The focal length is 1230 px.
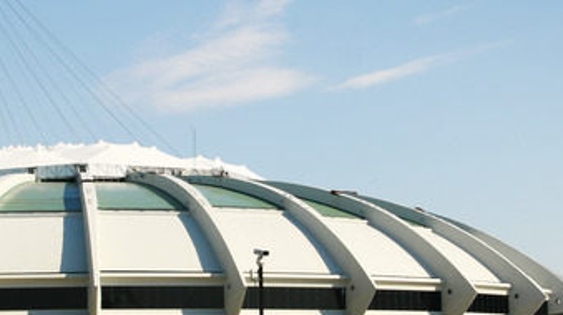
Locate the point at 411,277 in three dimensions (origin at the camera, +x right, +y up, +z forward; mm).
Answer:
(5868, -5469, 55839)

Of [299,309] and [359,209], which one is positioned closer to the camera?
[299,309]

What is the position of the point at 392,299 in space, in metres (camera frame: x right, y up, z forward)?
(4.99, -6.38, 55.18)

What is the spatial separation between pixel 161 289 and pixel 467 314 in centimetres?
1482

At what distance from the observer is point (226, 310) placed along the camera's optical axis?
172 ft

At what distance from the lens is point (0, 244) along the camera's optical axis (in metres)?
53.2

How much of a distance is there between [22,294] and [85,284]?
2.68 m

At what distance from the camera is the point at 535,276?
62.5 meters

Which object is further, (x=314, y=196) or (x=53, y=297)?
(x=314, y=196)

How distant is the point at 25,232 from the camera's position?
179ft

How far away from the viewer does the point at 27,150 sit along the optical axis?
238ft

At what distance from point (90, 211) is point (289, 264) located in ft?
30.6

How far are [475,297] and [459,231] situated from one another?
697 centimetres

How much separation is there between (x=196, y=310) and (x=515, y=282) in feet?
53.3

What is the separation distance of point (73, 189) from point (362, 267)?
1669cm

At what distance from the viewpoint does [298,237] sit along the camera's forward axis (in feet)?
187

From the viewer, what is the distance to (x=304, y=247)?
56.0 metres

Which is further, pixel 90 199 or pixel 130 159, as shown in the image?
pixel 130 159

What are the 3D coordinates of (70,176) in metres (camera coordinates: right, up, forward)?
(-11.46, -1.04, 66.34)

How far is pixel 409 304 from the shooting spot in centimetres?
5571

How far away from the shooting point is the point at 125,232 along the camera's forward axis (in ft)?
181
